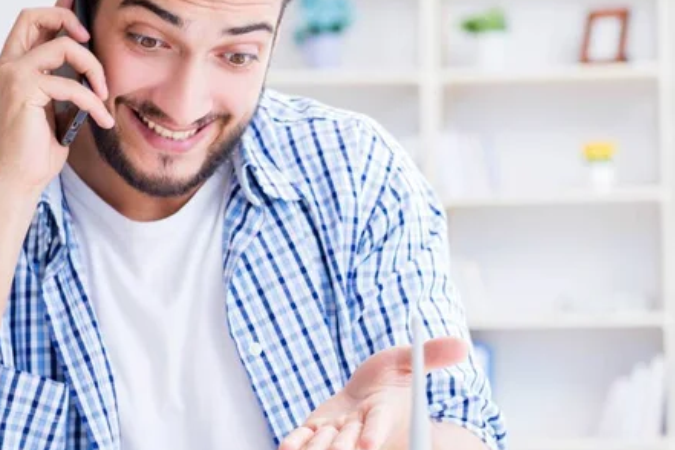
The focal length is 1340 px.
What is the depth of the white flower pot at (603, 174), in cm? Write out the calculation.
Edge pixels: (601, 160), (601, 192)
Real span ~ 9.3 cm
Apparent span = 192 - 160 = 32 px
Depth = focal length * real span / apparent span = 1340 * 9.3 / 32 = 389.4 cm
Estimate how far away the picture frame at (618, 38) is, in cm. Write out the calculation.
Edge pixels: (604, 7), (604, 63)
Real span ~ 16.9 cm
Apparent span = 63 - 7 = 56 px
Depth = focal length * real span / apparent span = 1340 * 16.9 / 56 = 404.4 cm
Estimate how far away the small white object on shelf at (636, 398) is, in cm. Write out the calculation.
Edge pixels: (641, 363), (641, 440)
Real span ~ 22.8 cm
Apparent span = 440 - 363 = 77 px
Depth = focal length * real span / apparent span = 1340 * 22.8 / 77 = 396.8 cm
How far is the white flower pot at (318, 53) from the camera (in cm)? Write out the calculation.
Edge pixels: (299, 48), (343, 48)
Real span ~ 13.3 cm
Apparent span = 343 - 299 = 44 px
Depth = focal length * real span / apparent span = 1340 * 13.3 / 44 = 405.0 cm
